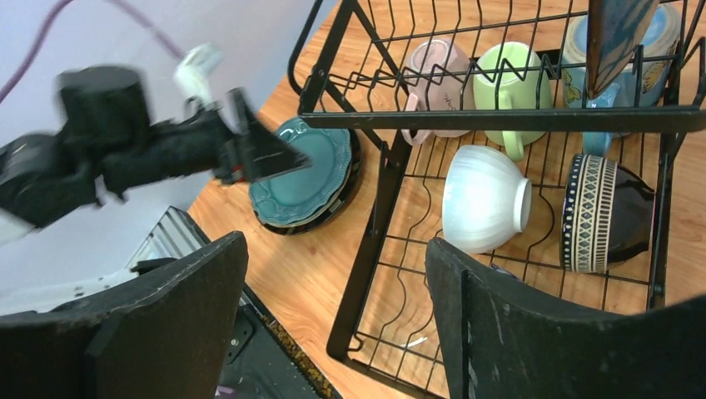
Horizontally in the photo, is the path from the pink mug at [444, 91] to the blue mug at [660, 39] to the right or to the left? Right
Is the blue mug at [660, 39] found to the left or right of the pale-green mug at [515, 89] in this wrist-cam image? Right
